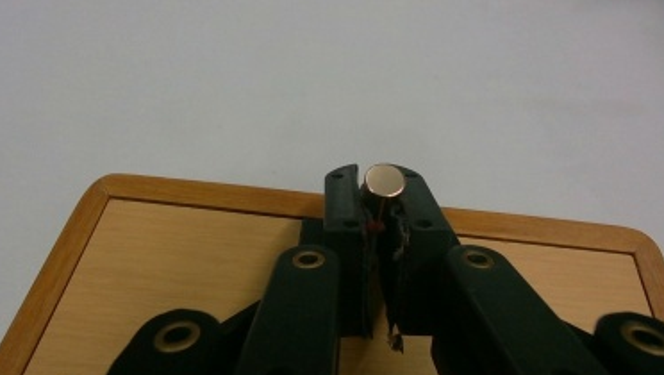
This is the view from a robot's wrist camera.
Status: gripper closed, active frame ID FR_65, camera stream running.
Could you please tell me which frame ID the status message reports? FR_65
Quick one: depth of the surface at (315,41)? Answer in cm. Roughly is fine. By my estimate, the surface at (315,41) is 21 cm from the camera.
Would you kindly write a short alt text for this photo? Dark gripper jaws pinching a small shiny metallic object over a wooden board.
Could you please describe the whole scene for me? Two dark gripper fingers reach in from the bottom of the view and close around a small object with a shiny, round metallic face. Beneath them is a light wooden board with rounded corners and a darker wood border. The area beyond the board is a plain, pale grey surface.
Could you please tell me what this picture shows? A dark gripper holds a small, shiny, round metallic object above a light wooden board with a darker wood border, against a pale surface.
